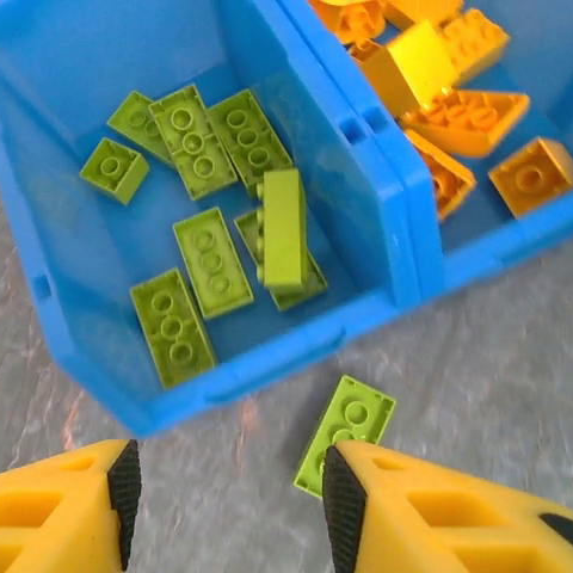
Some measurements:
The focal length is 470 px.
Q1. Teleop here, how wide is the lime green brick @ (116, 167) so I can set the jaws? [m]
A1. The span of the lime green brick @ (116, 167) from edge to edge is 0.038 meters.

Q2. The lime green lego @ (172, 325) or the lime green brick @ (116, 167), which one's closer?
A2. Weighing the lime green brick @ (116, 167) against the lime green lego @ (172, 325) for camera distance, the nearer is the lime green lego.

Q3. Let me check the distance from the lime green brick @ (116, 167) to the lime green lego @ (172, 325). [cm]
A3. Between the lime green brick @ (116, 167) and the lime green lego @ (172, 325), the distance is 12.0 centimeters.

